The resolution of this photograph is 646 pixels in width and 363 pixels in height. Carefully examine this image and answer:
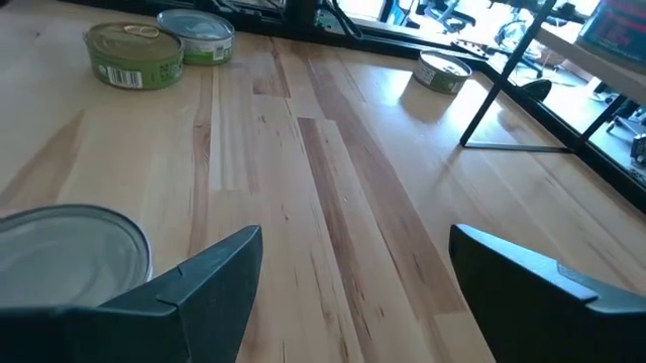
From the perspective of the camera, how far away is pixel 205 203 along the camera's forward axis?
0.794 feet

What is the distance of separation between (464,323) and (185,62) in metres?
0.385

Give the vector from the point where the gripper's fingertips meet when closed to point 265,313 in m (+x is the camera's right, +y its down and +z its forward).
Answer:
(-0.049, 0.059, 0.085)

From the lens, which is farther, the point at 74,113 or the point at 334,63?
the point at 334,63

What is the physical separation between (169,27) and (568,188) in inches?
19.94

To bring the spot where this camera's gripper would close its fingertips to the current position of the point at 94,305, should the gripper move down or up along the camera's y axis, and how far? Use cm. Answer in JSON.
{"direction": "down", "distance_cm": 3.7}

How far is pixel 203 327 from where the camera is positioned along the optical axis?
0.220ft

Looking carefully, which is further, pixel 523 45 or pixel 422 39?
pixel 422 39

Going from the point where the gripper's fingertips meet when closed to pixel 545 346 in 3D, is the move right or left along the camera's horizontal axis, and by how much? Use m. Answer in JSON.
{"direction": "right", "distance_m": 0.033}

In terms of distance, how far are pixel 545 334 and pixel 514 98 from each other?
0.606 meters

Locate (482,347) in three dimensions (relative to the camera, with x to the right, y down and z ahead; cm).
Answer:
(10.0, 10.8, 21.4)

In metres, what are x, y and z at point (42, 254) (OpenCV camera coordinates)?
(-0.138, 0.035, 0.156)

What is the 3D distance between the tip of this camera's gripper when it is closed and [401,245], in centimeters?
16.2

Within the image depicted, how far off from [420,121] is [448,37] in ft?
1.239

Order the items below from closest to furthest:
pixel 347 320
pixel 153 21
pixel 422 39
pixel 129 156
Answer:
1. pixel 347 320
2. pixel 129 156
3. pixel 153 21
4. pixel 422 39

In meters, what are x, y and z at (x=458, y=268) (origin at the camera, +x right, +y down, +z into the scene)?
(0.039, 0.026, 0.099)

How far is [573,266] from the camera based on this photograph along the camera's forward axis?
0.295m

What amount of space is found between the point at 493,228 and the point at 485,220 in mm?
10

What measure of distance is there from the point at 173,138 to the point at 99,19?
0.856 ft

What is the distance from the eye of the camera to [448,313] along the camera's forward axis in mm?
226

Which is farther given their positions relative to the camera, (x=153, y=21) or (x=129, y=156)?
(x=153, y=21)

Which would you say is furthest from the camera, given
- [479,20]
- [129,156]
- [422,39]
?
[479,20]

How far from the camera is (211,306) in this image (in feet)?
0.230

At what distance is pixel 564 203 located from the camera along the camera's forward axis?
0.370 meters

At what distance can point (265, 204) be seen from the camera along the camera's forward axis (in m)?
0.256

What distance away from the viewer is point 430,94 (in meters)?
0.497

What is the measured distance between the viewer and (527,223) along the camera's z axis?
12.73 inches
